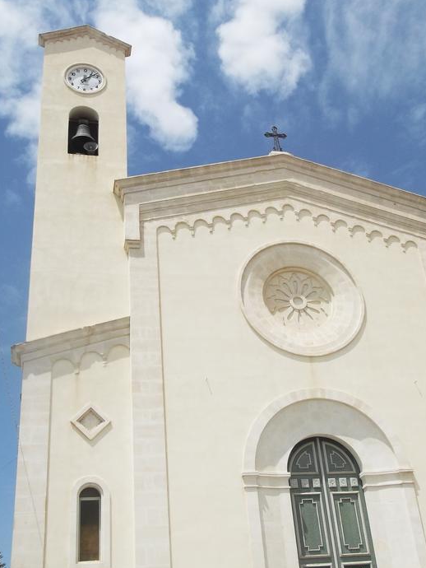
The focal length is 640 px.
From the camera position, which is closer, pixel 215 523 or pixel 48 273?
pixel 215 523

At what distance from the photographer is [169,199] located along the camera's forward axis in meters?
13.5

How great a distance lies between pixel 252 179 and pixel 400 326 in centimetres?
449

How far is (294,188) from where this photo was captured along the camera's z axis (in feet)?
46.9

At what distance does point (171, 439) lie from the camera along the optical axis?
1116 cm

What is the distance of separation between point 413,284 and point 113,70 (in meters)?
9.33

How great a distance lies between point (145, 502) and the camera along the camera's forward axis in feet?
34.5

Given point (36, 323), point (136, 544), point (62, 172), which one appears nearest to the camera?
point (136, 544)

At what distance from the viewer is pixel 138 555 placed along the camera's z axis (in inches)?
400

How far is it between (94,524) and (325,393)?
4.76 m

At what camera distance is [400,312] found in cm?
1350

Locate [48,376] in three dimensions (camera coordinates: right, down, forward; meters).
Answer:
(-2.94, 1.65, 11.49)

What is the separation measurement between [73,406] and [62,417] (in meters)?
0.27

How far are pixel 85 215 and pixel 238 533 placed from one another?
731 centimetres

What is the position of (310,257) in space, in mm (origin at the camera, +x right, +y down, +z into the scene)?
(2087, -572, 13743)

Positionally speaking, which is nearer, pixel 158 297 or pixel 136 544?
pixel 136 544

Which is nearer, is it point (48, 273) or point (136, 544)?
point (136, 544)

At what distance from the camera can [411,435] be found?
12157mm

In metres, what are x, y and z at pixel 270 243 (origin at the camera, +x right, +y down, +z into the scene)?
(1.21, -0.86, 13.55)

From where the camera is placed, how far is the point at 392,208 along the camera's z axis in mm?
14832

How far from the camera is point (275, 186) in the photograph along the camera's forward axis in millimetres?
14190

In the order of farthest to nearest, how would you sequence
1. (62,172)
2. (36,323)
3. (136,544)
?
(62,172), (36,323), (136,544)

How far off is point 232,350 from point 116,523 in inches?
146
